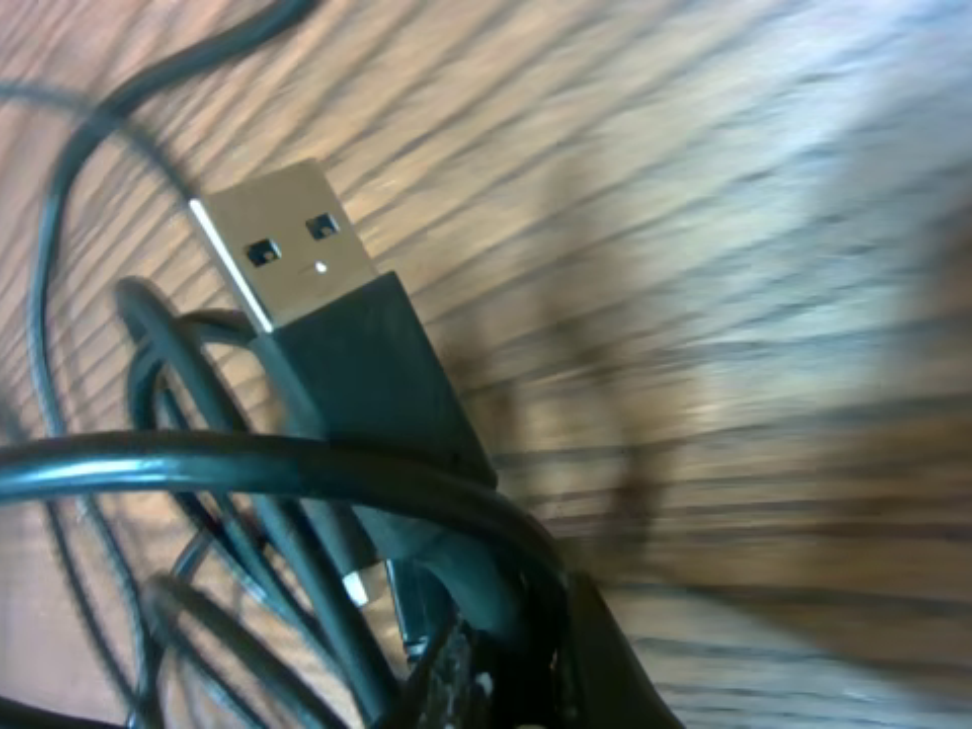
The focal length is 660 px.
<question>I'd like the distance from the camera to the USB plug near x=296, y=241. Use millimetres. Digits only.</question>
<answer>80</answer>
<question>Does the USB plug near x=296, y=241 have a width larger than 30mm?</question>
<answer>no</answer>
